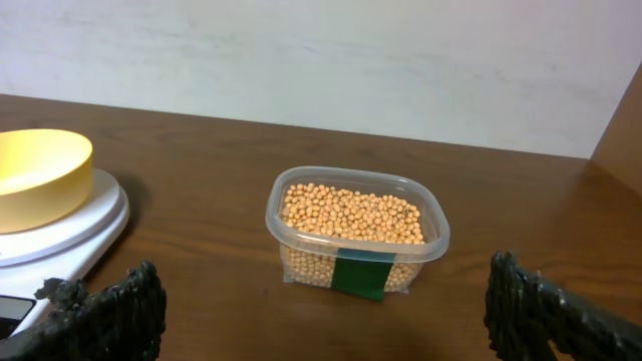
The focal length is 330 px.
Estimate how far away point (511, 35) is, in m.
0.536
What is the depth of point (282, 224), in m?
0.260
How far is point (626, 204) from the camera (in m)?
0.506
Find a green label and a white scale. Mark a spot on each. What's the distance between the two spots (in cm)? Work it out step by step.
Green label: at (359, 277), depth ≈ 27.6 cm
White scale: at (56, 250), depth ≈ 26.5 cm
Gap in the image plane ≈ 25.1 cm
Depth gap = 27.6 − 26.5 = 1.1 cm
Total distance = √(gap in the image plane² + depth gap²) = √(25.1² + 1.1²) = 25.1 cm
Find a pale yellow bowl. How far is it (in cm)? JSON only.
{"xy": [45, 154], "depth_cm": 32.3}
